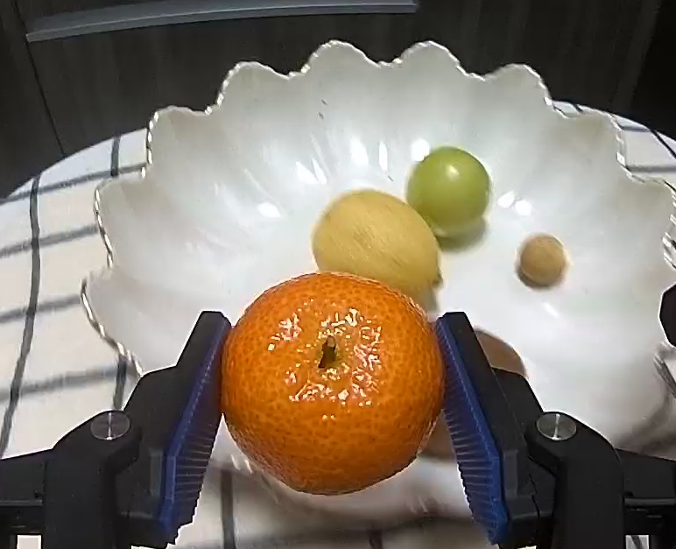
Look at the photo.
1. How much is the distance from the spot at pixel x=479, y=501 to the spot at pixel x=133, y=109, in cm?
Roughly 84.6 cm.
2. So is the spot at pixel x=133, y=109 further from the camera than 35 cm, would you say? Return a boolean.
True
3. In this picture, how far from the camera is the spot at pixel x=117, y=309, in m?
Roughly 0.215 m.
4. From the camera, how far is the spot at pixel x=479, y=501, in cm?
Roughly 7.8 cm.
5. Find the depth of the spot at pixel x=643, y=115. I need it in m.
Roughly 0.795 m.
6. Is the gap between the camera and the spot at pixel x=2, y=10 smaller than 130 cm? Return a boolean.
True
